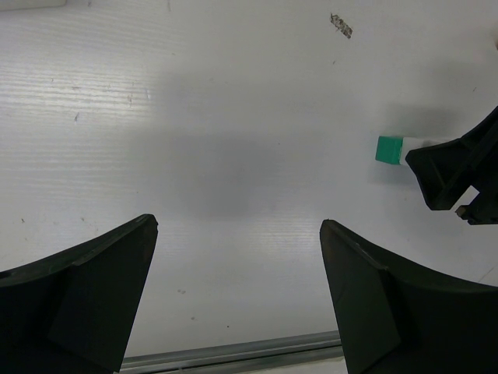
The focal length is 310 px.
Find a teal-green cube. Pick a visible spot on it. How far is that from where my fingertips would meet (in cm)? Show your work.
Where the fingertips would meet: pixel (236, 224), depth ≈ 14.9 cm
Teal-green cube: pixel (390, 146), depth ≈ 34.9 cm
Forward = object depth − fingertip depth = 34.9 − 14.9 = 20.0 cm
Right of the fingertips ≈ 16.8 cm
Down from the fingertips ≈ -6.7 cm
Straight-line distance = √(forward² + right² + down²) = √(20.0² + 16.8² + (-6.7)²) = 27.0 cm
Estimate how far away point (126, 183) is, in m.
0.301
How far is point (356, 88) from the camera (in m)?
0.341
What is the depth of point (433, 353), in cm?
6.3
